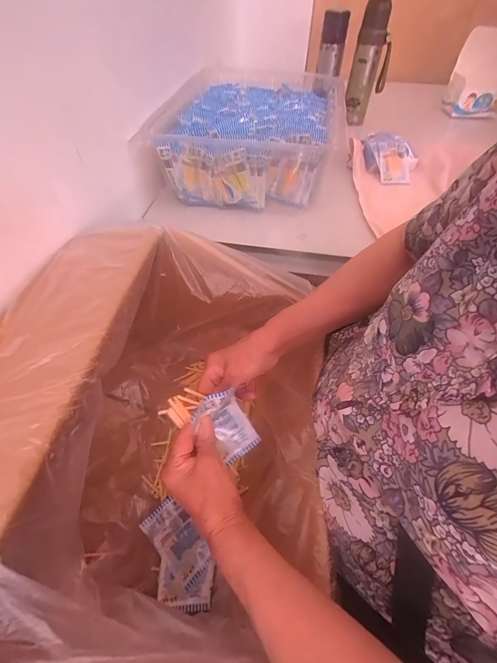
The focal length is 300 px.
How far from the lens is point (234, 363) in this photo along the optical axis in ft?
1.19

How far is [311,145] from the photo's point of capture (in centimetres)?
55.7

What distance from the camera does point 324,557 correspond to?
28.1 centimetres

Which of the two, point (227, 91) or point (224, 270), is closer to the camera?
point (224, 270)

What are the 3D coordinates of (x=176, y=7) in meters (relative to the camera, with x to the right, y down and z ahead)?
(-0.174, -0.778, 0.724)

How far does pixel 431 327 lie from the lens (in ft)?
0.73

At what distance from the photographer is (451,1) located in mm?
1016

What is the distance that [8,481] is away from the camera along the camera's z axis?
0.643 ft

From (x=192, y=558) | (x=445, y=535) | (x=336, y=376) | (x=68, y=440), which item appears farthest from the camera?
(x=192, y=558)

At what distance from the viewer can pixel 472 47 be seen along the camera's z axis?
83.9 cm

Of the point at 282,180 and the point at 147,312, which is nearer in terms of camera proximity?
the point at 147,312

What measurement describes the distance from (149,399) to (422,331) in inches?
16.68

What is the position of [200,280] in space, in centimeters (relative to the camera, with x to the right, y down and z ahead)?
(-6.3, -6.6, 39.5)

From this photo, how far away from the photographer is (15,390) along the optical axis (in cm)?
23.8

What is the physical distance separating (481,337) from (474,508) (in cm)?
9.7

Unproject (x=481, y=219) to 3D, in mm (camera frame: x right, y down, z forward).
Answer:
(157, -76, 203)

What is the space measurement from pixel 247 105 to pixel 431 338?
68.9cm

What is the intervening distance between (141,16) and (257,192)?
19.20 inches

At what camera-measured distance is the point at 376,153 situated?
65.7 cm

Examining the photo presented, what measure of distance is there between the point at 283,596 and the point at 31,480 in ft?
0.67

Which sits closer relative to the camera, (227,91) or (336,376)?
(336,376)

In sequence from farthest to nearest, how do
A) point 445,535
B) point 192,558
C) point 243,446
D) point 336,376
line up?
point 192,558
point 243,446
point 336,376
point 445,535

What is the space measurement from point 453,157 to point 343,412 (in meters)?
0.72
